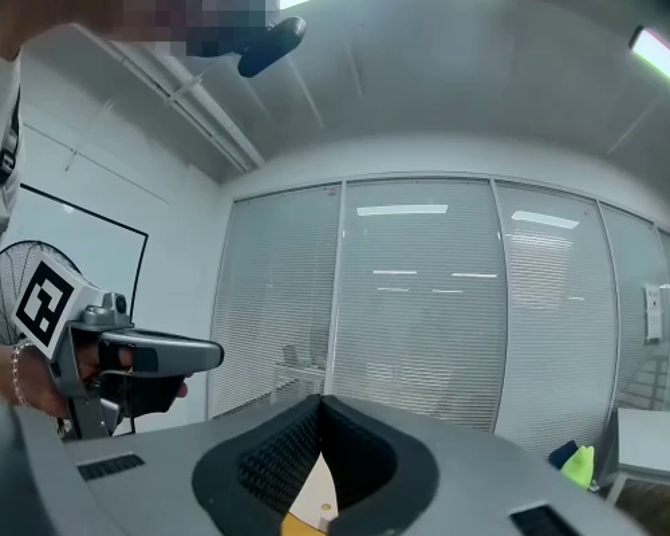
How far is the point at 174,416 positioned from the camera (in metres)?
1.343

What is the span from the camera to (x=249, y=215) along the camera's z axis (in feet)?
6.099

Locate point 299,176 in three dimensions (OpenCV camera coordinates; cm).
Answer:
(-31.6, -85.4, 178.9)

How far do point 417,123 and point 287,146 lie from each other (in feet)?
4.213

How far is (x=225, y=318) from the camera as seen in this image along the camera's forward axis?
5.416ft

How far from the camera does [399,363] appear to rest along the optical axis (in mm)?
1185

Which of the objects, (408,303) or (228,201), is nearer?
(408,303)

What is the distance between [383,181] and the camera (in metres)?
1.547

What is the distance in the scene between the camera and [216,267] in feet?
5.990

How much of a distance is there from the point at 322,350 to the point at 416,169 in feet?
5.083

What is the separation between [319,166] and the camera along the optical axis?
175.3 centimetres

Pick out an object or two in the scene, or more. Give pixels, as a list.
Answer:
- box (316, 495)

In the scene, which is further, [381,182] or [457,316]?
[381,182]

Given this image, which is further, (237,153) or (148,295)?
(237,153)

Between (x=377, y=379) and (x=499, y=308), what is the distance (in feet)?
3.025

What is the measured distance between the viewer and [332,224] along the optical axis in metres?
1.570

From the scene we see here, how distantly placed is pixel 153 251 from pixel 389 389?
2.190 m

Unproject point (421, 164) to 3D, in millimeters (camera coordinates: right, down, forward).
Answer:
(689, -829, 1491)
